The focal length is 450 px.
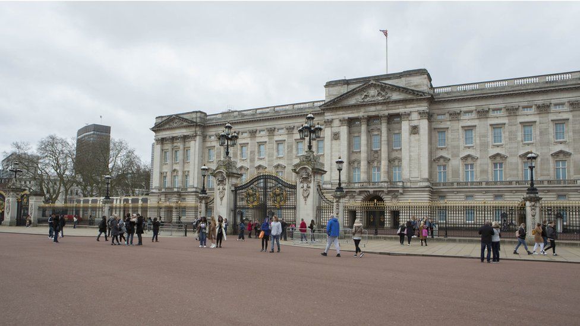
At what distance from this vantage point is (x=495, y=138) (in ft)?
163

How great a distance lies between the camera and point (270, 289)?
950 centimetres

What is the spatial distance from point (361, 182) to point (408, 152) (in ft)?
20.9

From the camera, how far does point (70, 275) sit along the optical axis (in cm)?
1106

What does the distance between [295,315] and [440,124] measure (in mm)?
48351

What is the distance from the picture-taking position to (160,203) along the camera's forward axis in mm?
37312

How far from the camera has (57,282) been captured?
999 cm

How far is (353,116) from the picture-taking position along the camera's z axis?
54.7 metres

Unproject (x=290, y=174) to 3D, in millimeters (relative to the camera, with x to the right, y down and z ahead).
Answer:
(117, 1481, 59531)

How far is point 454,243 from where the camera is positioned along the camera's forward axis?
86.5 ft

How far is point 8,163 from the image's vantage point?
2598 inches

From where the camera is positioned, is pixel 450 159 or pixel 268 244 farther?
pixel 450 159

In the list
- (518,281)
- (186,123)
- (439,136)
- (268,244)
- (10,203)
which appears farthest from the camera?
(186,123)

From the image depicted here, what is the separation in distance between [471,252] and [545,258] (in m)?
3.14

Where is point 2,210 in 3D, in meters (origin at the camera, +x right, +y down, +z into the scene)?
(-27.71, 4.58, 43.75)

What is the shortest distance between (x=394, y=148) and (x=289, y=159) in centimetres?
1434

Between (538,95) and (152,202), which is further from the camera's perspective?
(152,202)

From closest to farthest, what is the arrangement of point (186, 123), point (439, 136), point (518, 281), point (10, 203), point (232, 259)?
point (518, 281), point (232, 259), point (10, 203), point (439, 136), point (186, 123)

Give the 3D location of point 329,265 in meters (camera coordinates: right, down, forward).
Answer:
(1.25, 3.24, 14.38)

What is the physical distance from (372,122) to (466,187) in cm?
1306

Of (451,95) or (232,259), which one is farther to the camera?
(451,95)

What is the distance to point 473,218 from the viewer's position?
43.8 meters

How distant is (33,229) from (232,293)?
3518 centimetres
